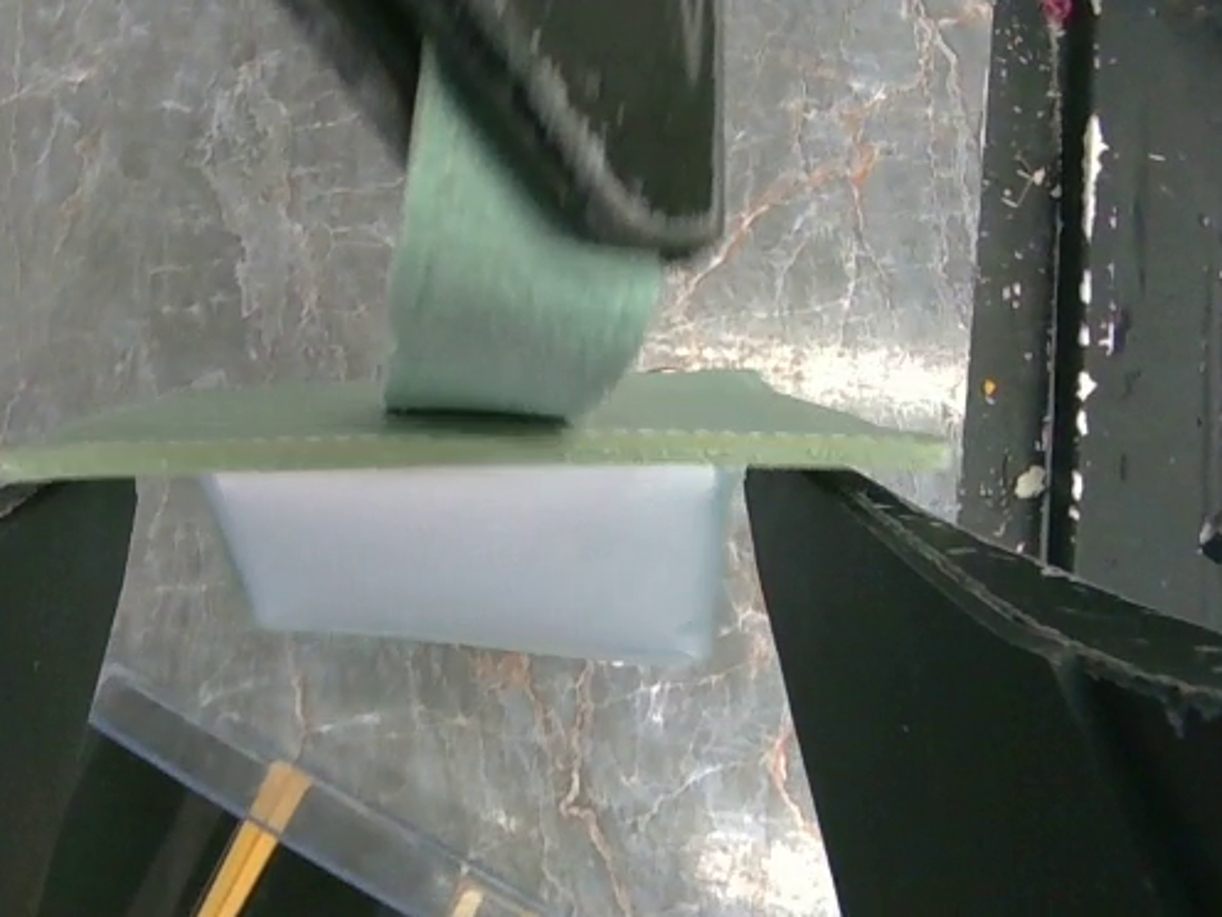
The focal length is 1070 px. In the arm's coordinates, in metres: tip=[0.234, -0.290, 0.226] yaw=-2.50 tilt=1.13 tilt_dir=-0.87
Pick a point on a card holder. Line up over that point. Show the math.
Card holder: at (479, 432)
Going straight down, the gripper lands at: (439, 461)
Error right in the picture ≈ 0.010 m
Error up in the picture ≈ -0.001 m
Picture right, in the arm's axes = (cos(yaw), sin(yaw)) = (cos(-2.50), sin(-2.50)) = (-0.801, -0.598)
Picture up, in the arm's axes = (-sin(yaw), cos(yaw)) = (0.598, -0.801)
Move = error right × picture right + error up × picture up = 0.010 × (-0.801, -0.598) + (-0.001) × (0.598, -0.801) = (-0.009, -0.005) m
Target = tip + move = (0.234, -0.290) + (-0.009, -0.005) = (0.225, -0.295) m
Length of the move = √((-0.009)² + (-0.005)²) = 0.010 m
Already lined up (within 0.02 m)? 0.010 < 0.02, so yes
